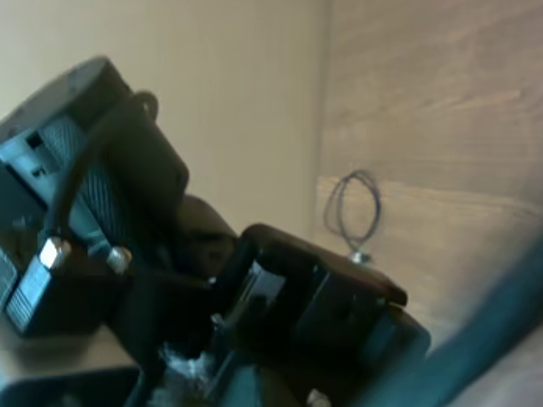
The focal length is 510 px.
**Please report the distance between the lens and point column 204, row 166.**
I'd estimate 95.7 cm.

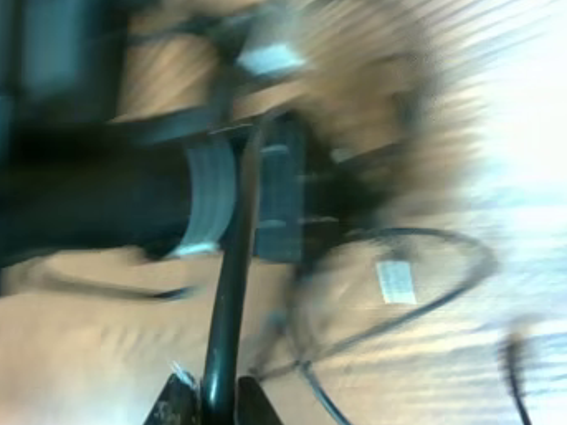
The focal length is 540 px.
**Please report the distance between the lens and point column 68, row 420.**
I'd estimate 69.0 cm.

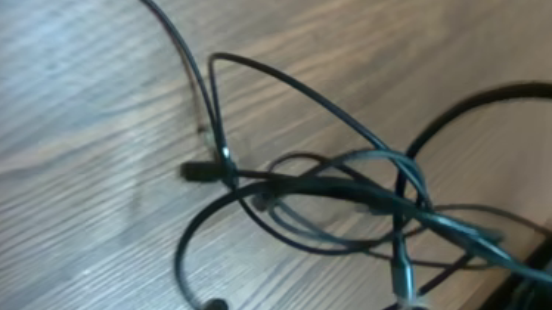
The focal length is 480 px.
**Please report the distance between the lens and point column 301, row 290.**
I'd estimate 39.4 cm.

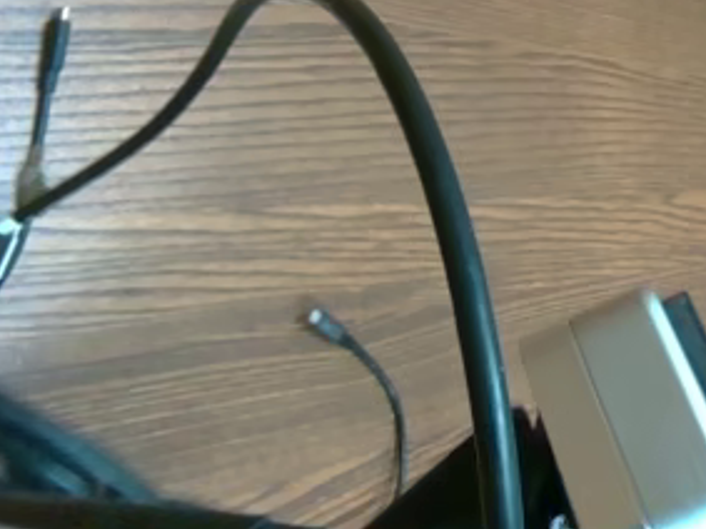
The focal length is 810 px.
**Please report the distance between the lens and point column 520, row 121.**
I'd estimate 62.9 cm.

